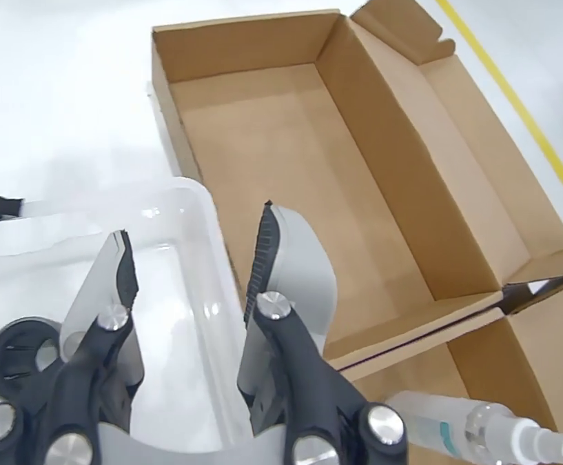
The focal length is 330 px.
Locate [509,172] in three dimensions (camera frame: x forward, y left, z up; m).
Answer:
(0.488, -0.296, 0.078)

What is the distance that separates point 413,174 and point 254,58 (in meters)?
0.21

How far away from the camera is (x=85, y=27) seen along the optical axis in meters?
0.34

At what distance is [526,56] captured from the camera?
2014mm

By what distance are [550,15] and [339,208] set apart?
3083mm

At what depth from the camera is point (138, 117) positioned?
324 mm

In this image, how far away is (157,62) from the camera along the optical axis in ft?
0.98

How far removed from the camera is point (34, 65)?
11.88 inches

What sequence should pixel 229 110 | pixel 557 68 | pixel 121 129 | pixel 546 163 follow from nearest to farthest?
pixel 121 129 < pixel 229 110 < pixel 546 163 < pixel 557 68

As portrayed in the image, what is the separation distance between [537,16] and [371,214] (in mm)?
2859

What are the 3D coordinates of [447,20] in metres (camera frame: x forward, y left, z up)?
(1.846, -0.856, 1.099)

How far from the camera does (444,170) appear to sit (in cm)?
33.3

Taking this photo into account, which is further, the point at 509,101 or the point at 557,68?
the point at 557,68

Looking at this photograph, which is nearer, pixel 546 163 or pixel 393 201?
pixel 393 201

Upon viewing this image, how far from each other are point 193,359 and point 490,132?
491mm

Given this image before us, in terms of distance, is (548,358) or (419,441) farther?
(548,358)

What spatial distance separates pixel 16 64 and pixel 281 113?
295 mm

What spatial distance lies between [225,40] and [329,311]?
326 mm

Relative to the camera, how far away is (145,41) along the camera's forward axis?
0.36 m

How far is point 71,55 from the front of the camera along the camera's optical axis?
321 mm

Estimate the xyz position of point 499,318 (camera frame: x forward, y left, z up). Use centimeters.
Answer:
(30.0, -17.5, -7.0)

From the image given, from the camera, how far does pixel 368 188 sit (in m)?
0.38

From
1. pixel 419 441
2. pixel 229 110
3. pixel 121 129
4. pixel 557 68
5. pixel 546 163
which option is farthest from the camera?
pixel 557 68
